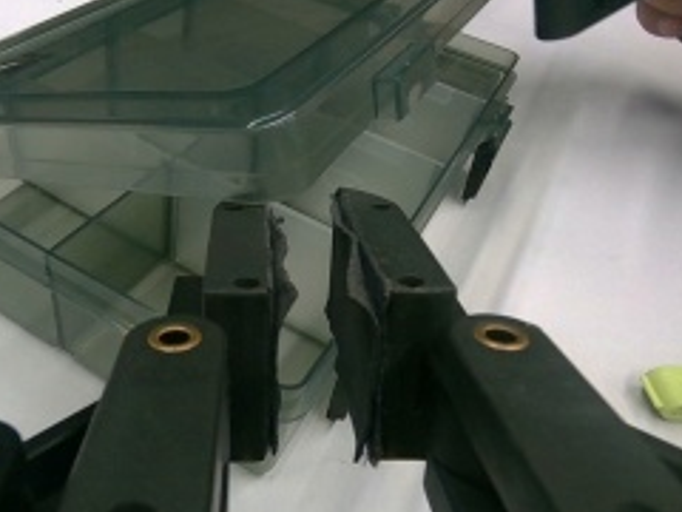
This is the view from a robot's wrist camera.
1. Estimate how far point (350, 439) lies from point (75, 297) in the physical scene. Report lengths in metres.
roughly 0.080 metres
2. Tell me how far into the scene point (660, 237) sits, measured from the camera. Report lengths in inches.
Looks like 10.5 inches.
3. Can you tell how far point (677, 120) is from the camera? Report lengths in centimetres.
35.3 centimetres or so.
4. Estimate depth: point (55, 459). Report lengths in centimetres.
6.5 centimetres from the camera.
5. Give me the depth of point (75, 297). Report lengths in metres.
0.134 metres, roughly.
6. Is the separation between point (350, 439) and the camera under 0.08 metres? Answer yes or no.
no
